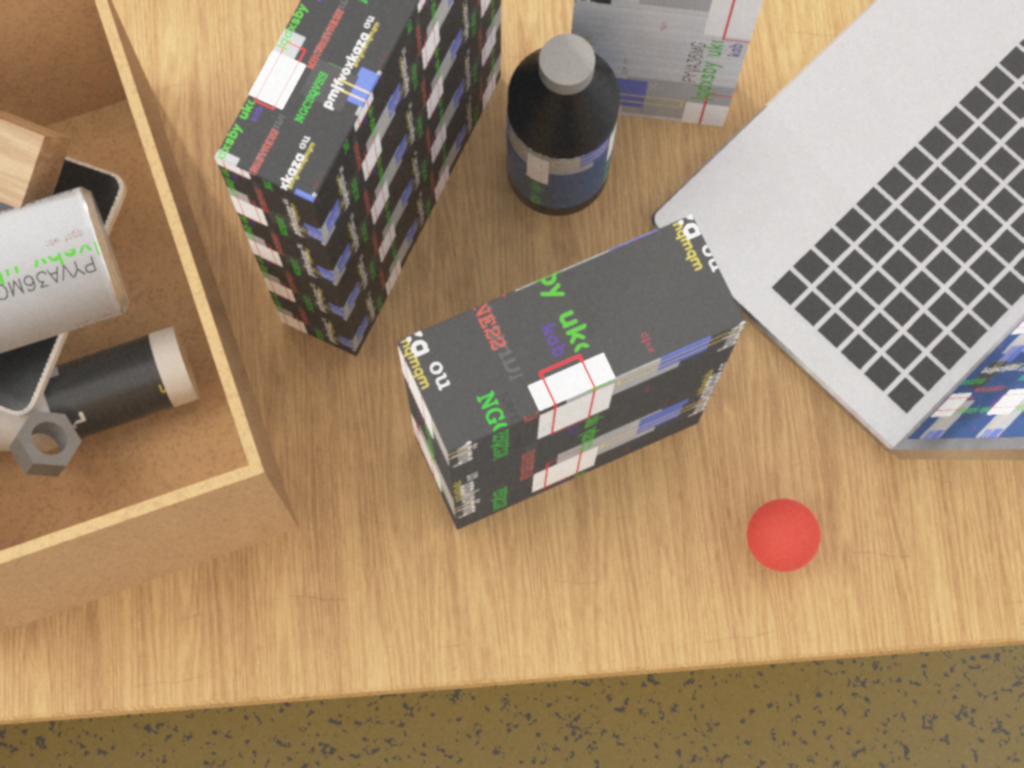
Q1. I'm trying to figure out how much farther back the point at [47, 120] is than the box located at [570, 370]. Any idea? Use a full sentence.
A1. The depth of the point at [47, 120] exceeds that of the box located at [570, 370] by 256 mm.

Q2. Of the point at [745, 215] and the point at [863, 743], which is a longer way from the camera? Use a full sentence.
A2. Ranking the point at [745, 215] and the point at [863, 743] by depth, the farther comes out as the point at [863, 743].

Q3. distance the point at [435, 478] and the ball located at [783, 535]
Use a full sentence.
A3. The vector from the point at [435, 478] to the ball located at [783, 535] has a length of 204 mm.

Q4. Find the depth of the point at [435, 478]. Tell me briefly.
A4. The scene depth at the point at [435, 478] is 1087 mm.

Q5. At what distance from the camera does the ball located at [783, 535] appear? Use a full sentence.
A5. The distance from the camera to the ball located at [783, 535] is 1058 mm.

